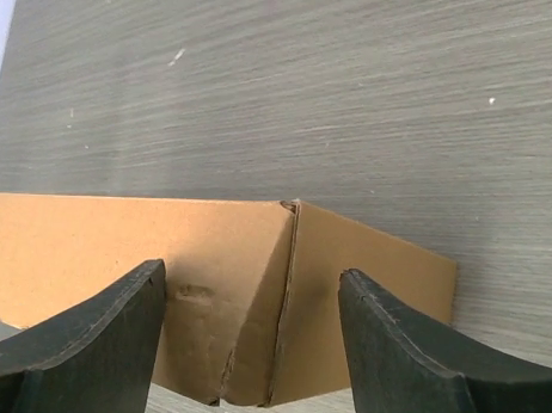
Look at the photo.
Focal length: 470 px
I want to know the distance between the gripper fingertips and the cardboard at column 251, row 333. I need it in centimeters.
The gap between the jaw tips and the cardboard at column 251, row 333 is about 2.5 cm.
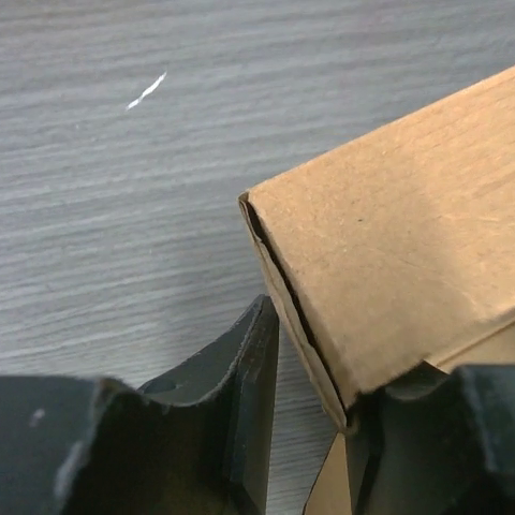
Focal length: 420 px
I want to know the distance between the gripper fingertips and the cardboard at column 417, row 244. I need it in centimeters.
The gap between the jaw tips and the cardboard at column 417, row 244 is about 7.7 cm.
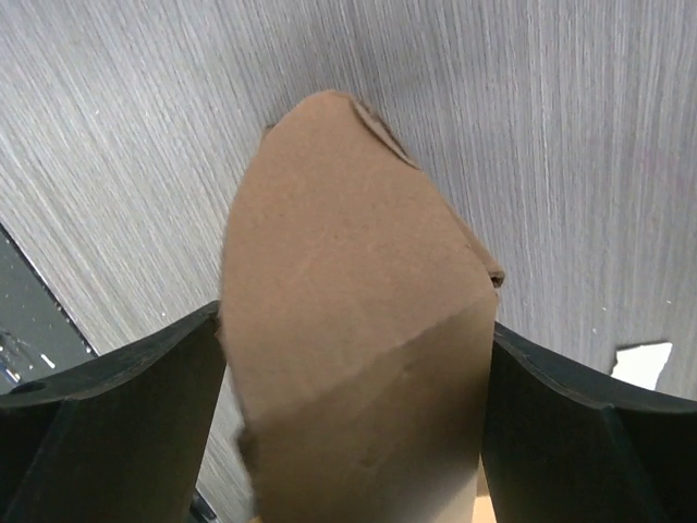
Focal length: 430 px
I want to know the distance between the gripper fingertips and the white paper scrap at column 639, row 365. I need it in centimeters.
The gap between the jaw tips and the white paper scrap at column 639, row 365 is about 35.1 cm.
